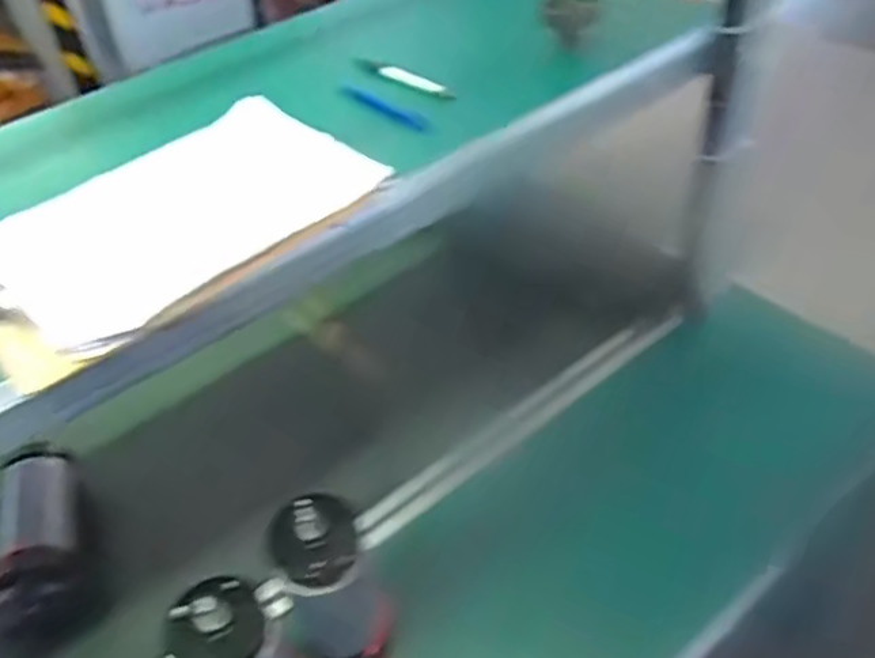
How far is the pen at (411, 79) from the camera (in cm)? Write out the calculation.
Edge pixels: (357, 60), (455, 96)
True span across the view ≈ 11.7 cm
Apparent span = √((455 − 357)² + (96 − 60)²) = 104 px
Focal length ≈ 780 px
Distance from the camera = focal length × true span / apparent span = 780 × 11.7 / 104 = 87.8 cm
